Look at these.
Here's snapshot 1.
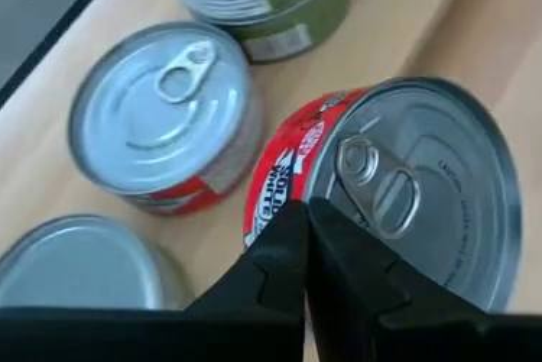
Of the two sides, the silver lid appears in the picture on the left.
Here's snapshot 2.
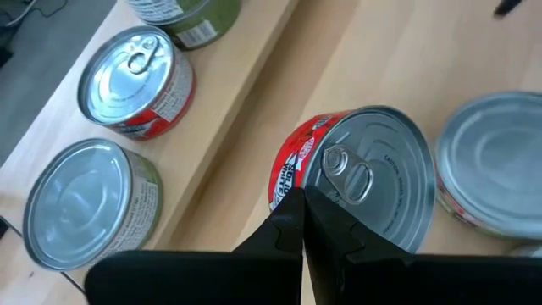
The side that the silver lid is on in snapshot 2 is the right.
